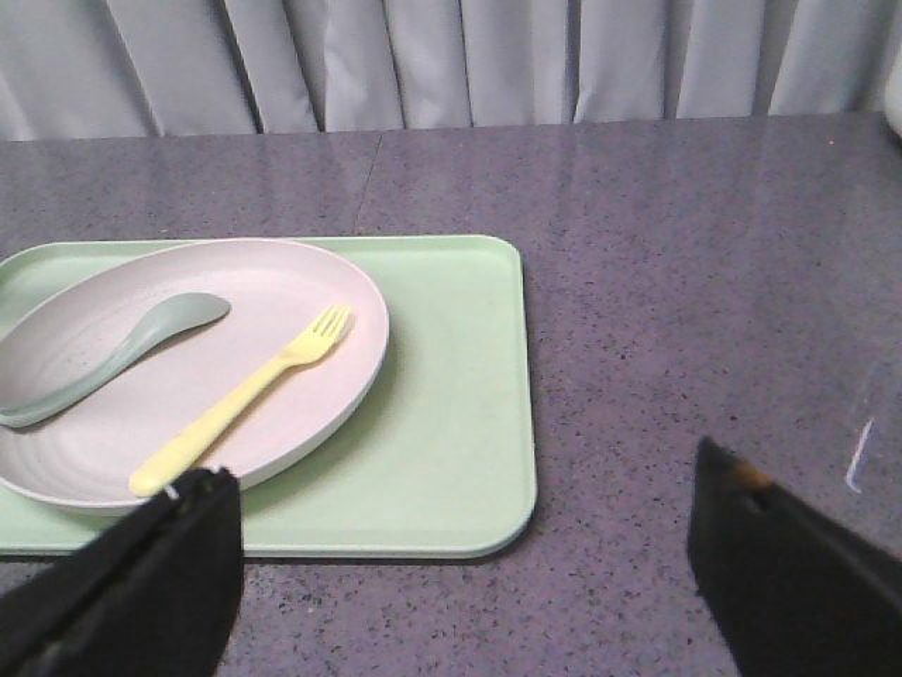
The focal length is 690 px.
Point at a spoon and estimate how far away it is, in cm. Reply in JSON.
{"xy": [179, 313], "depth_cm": 43.0}
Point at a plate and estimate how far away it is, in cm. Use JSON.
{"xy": [73, 461], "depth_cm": 36.0}
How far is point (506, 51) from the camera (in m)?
0.661
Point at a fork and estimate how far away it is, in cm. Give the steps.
Position in the image: (314, 342)
Endpoints: (135, 493), (350, 311)
Size in pixels = sqrt((350 - 135)**2 + (493 - 311)**2) = 282 px
Real size ~ 16.3 cm
Depth = focal length * real size / size in pixels = 690 * 16.3 / 282 = 39.9 cm
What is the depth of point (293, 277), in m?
0.466
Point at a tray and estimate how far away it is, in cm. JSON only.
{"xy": [427, 473], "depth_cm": 34.5}
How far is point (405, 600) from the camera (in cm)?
29.4
